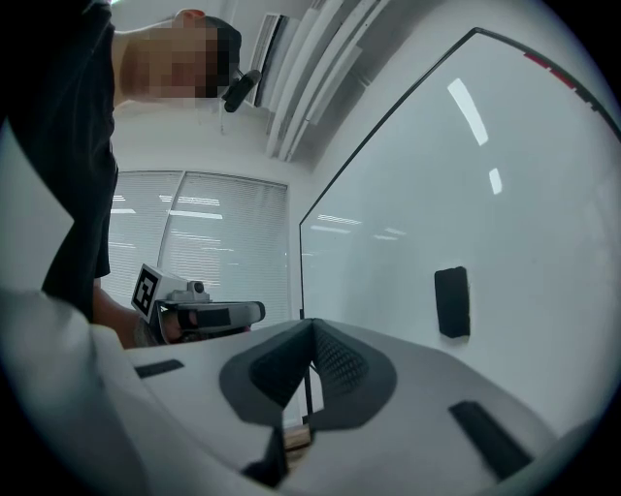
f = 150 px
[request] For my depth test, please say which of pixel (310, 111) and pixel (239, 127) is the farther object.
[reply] pixel (239, 127)
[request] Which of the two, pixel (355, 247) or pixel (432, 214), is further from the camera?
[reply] pixel (355, 247)
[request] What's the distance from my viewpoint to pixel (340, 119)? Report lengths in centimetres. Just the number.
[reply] 114.8
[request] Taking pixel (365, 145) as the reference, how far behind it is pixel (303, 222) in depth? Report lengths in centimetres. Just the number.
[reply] 55.0
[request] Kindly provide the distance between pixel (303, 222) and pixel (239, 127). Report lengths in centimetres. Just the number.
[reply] 177.1
